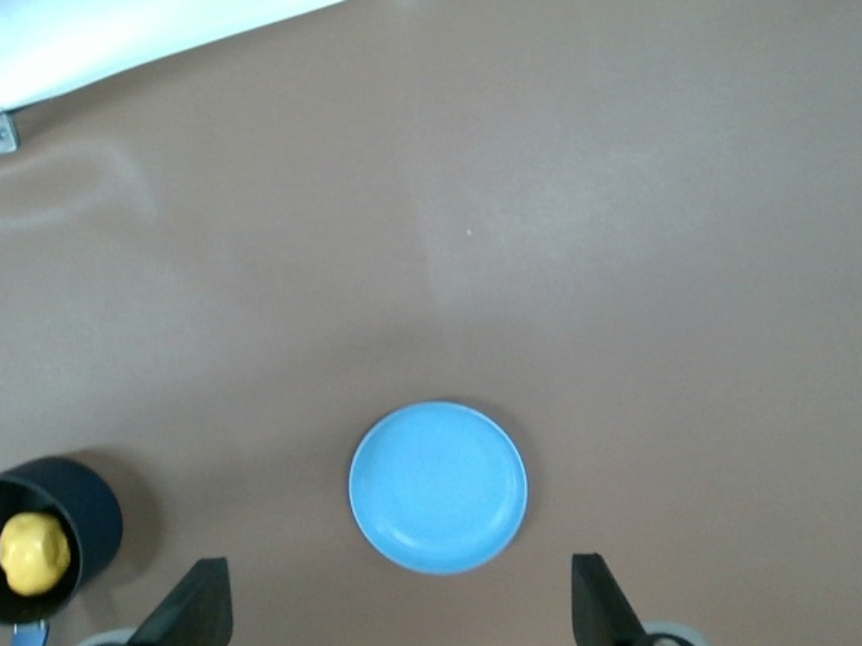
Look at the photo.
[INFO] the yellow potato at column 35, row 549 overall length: 9.2 cm
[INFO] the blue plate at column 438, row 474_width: 19.9 cm
